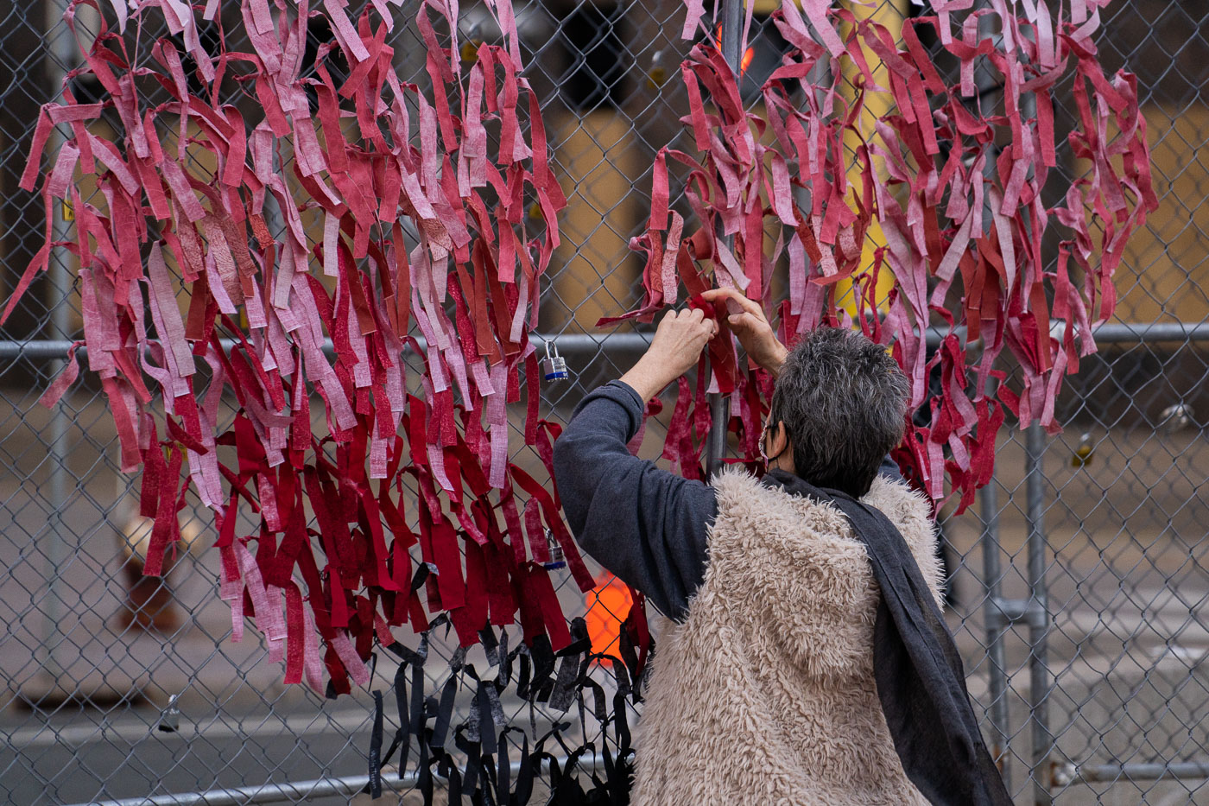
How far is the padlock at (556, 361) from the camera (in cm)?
673.7
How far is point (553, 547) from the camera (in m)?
6.818
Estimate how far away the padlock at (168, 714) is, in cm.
690.2
